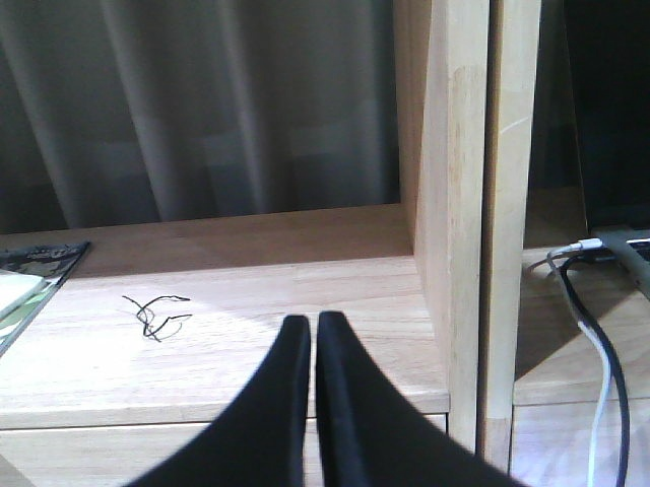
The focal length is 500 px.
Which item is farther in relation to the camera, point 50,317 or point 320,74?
point 320,74

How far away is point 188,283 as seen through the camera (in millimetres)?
481

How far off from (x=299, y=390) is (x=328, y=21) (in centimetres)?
58.3

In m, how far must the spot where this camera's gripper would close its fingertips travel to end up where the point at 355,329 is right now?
0.28

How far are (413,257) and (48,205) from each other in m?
0.54

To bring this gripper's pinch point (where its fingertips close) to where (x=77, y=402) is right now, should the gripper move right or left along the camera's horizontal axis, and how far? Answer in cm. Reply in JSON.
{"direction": "left", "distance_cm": 17.0}

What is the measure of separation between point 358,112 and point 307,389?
1.860 ft

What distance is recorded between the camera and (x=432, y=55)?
0.940ft

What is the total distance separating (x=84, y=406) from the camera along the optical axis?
1.179 feet

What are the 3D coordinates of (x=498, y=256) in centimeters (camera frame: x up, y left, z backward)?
(-1.8, -10.3, -28.4)

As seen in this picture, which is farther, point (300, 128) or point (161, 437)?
point (300, 128)

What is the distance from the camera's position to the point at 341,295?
433 millimetres

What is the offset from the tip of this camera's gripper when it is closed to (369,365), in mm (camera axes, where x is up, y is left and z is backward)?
(6, -9, 36)

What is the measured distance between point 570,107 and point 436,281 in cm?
25.9

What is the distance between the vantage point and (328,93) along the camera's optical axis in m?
0.62

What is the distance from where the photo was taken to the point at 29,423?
362 mm

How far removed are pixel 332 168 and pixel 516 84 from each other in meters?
0.42

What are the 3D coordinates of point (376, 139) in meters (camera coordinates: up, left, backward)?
(0.107, -0.078, -0.635)

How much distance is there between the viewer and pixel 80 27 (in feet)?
1.98

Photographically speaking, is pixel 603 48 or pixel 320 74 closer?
pixel 603 48

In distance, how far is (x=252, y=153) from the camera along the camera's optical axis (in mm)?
638

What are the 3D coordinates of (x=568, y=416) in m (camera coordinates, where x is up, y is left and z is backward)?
(-0.128, -0.169, -0.338)

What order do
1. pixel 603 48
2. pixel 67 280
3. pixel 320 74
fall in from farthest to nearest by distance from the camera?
1. pixel 320 74
2. pixel 67 280
3. pixel 603 48

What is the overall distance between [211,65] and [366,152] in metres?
0.22

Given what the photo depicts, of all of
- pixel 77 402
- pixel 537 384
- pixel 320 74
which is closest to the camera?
pixel 537 384

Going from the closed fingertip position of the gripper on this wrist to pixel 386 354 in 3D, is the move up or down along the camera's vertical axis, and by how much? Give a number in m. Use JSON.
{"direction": "down", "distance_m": 0.066}

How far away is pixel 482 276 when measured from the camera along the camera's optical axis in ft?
0.97
